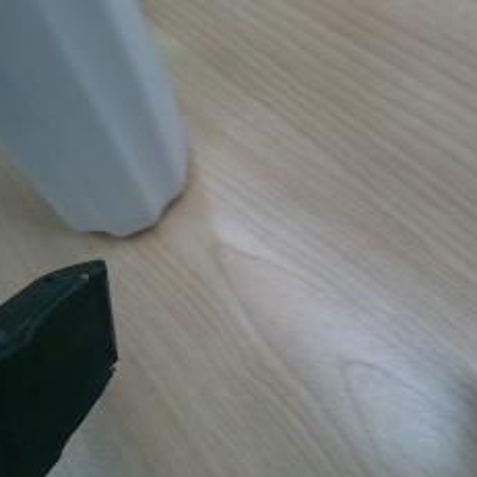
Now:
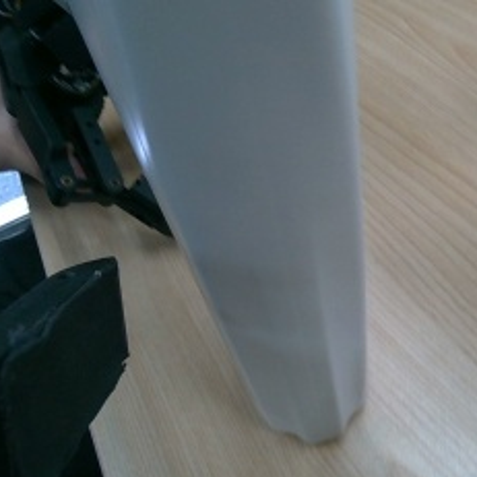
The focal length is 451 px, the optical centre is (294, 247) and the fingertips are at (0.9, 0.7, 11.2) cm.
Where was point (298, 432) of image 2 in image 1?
[104, 228]
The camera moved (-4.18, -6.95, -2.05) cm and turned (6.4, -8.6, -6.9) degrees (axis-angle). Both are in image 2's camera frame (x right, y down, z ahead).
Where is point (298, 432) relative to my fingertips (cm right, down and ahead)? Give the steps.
Match in image 1: (104, 228)
Lens distortion: small
Corrected for the turn = (104, 228) rotated by (-6.4, 8.6, 6.9) degrees = (180, 260)
Shift in y = 260 − 432 = -172 px
Pixels from centre = 260 − 247 = 13 px
Depth = (focal length × move down − pixels from centre × move ahead) / shift = (451 × (-6.95) − 13 × (-2.05)) / (-172) = (-3134.45 − (-26.65)) / (-172) = -3107.8 / (-172) = 18.1 cm
Right of the camera = (x − centre x) × depth / focal length = (298 − 294) × 18.1 / 451 = 0.2 cm
Down from the camera = (y − centre y) × depth / focal length = (432 − 247) × 18.1 / 451 = 7.4 cm
Offset = (right, down, depth) − fingertips = (0.2, 7.4, 18.1) − (0.9, 0.7, 11.2) = (-0.7, 6.7, 6.9) cm
Between the fingers? no
